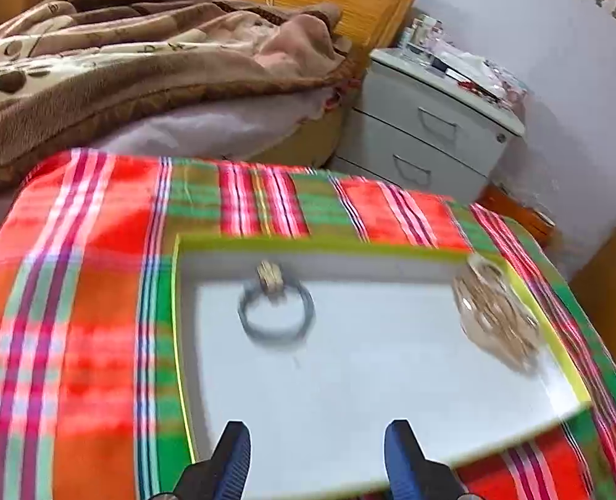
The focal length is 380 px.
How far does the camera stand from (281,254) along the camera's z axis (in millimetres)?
241

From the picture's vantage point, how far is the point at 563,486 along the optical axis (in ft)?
0.608

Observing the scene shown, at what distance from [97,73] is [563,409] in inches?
24.04

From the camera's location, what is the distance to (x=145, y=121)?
432 mm

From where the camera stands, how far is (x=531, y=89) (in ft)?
3.525

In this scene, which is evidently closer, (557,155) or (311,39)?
(311,39)

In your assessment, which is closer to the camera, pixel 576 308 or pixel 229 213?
pixel 229 213

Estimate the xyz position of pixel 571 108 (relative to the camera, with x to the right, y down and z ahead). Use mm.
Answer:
(894, -556, 1031)

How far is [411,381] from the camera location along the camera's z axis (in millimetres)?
217

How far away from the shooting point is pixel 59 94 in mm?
356

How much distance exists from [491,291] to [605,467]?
0.188 meters

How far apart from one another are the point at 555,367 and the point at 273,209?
0.867ft

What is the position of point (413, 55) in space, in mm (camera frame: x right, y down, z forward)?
(249, -497, 832)

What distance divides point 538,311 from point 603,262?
1.224m

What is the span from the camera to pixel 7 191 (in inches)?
11.47

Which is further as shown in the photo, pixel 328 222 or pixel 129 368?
pixel 328 222

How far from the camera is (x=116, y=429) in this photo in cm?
14.6

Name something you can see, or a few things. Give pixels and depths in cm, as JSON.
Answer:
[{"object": "gold charm", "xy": [270, 277], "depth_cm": 22.8}]
